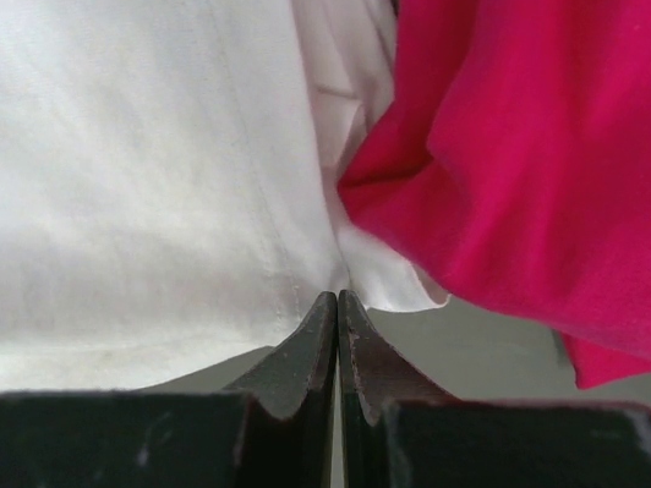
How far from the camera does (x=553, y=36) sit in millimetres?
92

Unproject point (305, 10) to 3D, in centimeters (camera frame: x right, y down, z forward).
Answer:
(-0.5, -6.2, 12.6)

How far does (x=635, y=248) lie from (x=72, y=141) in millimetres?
153

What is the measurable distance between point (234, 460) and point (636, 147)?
10.4cm

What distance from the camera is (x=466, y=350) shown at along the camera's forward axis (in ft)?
0.597

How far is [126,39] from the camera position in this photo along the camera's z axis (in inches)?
5.22

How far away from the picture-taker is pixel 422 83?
0.118m

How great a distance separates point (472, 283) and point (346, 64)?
0.070 m

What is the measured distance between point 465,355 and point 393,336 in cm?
3.0

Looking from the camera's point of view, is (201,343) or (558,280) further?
(201,343)

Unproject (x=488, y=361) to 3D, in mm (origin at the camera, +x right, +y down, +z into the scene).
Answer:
(64, 46, 184)

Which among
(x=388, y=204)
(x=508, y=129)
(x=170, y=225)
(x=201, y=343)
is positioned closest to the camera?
(x=508, y=129)

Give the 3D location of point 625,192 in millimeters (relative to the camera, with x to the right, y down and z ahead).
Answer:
(65, -11, 99)

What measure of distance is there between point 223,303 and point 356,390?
91 mm

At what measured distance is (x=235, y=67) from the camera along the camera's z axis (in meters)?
0.131

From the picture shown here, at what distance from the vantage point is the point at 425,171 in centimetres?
12.5

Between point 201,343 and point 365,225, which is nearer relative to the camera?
point 365,225

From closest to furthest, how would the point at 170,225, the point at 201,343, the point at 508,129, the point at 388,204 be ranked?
the point at 508,129 < the point at 388,204 < the point at 170,225 < the point at 201,343

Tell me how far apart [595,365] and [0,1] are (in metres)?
0.218

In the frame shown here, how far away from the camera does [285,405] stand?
0.068 metres

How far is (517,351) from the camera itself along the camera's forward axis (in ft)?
0.596

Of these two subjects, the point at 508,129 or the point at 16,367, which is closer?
the point at 508,129

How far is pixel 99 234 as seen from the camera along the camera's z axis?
157 mm
